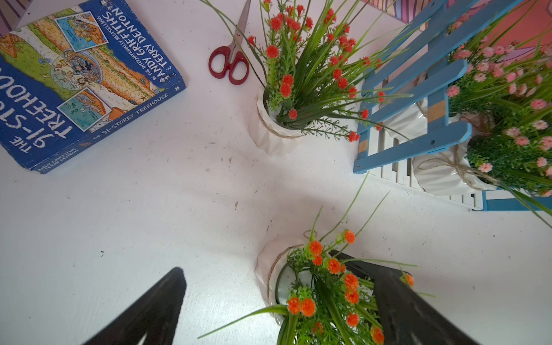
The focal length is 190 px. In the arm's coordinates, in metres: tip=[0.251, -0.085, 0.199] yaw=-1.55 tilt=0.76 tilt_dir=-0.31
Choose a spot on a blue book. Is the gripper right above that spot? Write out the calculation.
Blue book: pixel (87, 72)
Where the gripper would land: (237, 240)
Error right in the image ~ -0.195 m
Error up in the image ~ 0.192 m
Image right, in the arm's axes = (cos(yaw), sin(yaw)) = (cos(-1.55), sin(-1.55)) = (0.021, -1.000)
Image up, in the arm's axes = (-sin(yaw), cos(yaw)) = (1.000, 0.021)
Move = error right * image right + error up * image up = -0.195 * (0.021, -1.000) + 0.192 * (1.000, 0.021) = (0.188, 0.199) m
New position = tip + move = (0.251, -0.085) + (0.188, 0.199) = (0.439, 0.114) m
Distance to move = sqrt(0.188**2 + 0.199**2) = 0.274 m
Lined up (within 0.02 m)? 0.274 >= 0.02, so no
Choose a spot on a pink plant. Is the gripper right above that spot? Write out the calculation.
Pink plant: pixel (453, 90)
Where the gripper would land: (237, 240)
Error right in the image ~ 0.210 m
Error up in the image ~ 0.156 m
Image right, in the arm's axes = (cos(yaw), sin(yaw)) = (cos(-1.55), sin(-1.55)) = (0.021, -1.000)
Image up, in the arm's axes = (-sin(yaw), cos(yaw)) = (1.000, 0.021)
Move = error right * image right + error up * image up = 0.210 * (0.021, -1.000) + 0.156 * (1.000, 0.021) = (0.160, -0.207) m
New position = tip + move = (0.251, -0.085) + (0.160, -0.207) = (0.411, -0.292) m
Distance to move = sqrt(0.160**2 + (-0.207)**2) = 0.262 m
Lined up (within 0.02 m)? 0.262 >= 0.02, so no
